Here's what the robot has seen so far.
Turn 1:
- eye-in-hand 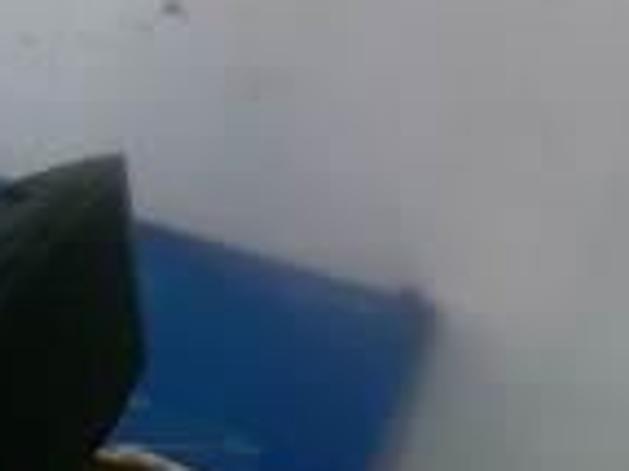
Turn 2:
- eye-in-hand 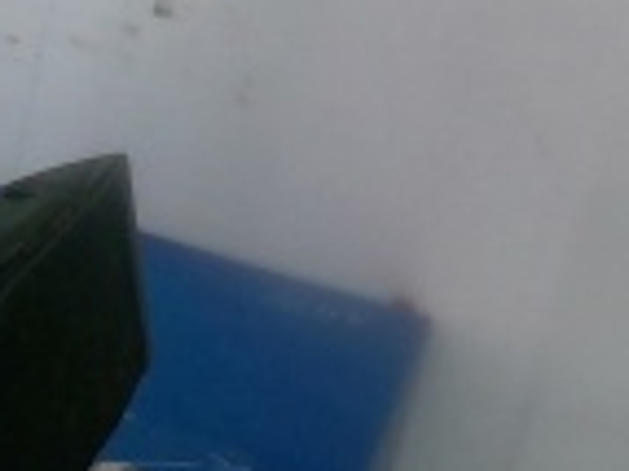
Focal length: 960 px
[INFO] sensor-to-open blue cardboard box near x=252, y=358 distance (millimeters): 270
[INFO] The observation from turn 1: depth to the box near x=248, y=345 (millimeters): 276
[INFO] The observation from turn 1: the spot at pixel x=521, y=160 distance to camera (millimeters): 329
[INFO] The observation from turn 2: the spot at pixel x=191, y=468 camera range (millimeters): 205
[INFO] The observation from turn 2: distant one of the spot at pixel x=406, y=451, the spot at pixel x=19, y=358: spot at pixel x=406, y=451
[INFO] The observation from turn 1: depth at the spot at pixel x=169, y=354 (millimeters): 258
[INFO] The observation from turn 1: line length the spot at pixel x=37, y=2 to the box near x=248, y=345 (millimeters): 167
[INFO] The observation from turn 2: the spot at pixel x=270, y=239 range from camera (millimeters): 348
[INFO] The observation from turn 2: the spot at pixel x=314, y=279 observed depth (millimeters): 347
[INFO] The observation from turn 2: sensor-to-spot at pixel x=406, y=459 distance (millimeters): 351
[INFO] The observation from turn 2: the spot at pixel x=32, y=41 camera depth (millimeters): 356
